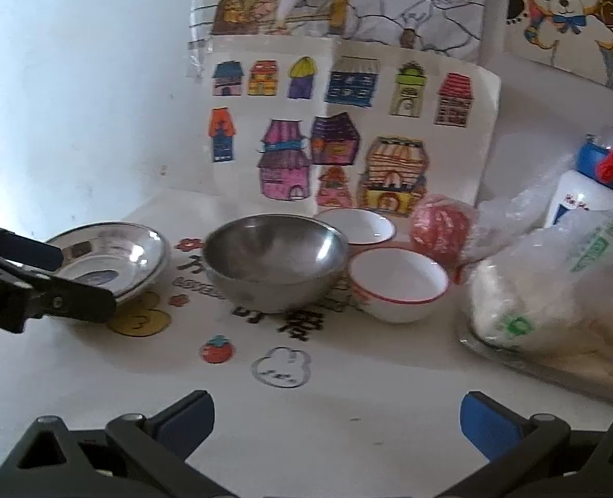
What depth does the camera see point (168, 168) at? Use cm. That's 58 cm.
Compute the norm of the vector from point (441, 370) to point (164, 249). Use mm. That's roughly 274 mm.
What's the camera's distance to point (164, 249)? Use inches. That's 14 in.
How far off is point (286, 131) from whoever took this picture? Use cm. Somewhere near 47 cm.
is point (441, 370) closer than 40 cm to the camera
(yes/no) Yes
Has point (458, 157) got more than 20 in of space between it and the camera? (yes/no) No
